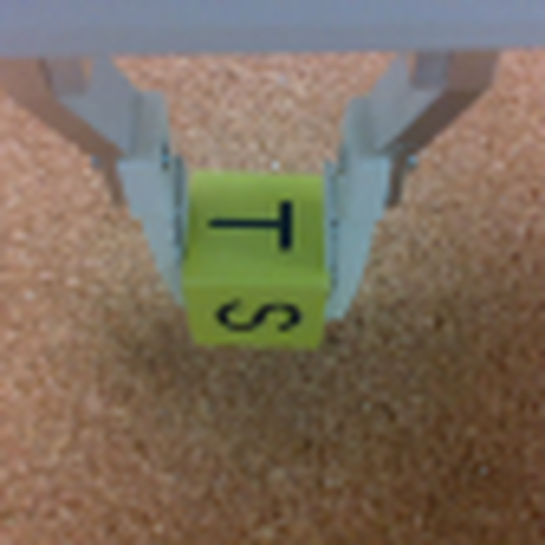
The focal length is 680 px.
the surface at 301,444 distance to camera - 198 millimeters
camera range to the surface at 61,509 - 188 millimeters
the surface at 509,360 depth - 213 millimeters
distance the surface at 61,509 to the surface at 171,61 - 185 millimeters
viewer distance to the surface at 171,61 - 289 millimeters
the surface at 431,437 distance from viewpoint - 199 millimeters
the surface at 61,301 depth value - 225 millimeters
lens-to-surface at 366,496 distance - 190 millimeters
